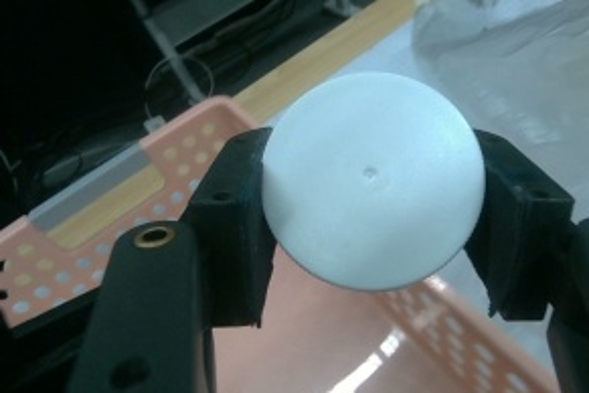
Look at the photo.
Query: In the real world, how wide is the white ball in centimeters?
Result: Somewhere near 4.7 cm.
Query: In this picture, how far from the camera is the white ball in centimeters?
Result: Approximately 9.3 cm.
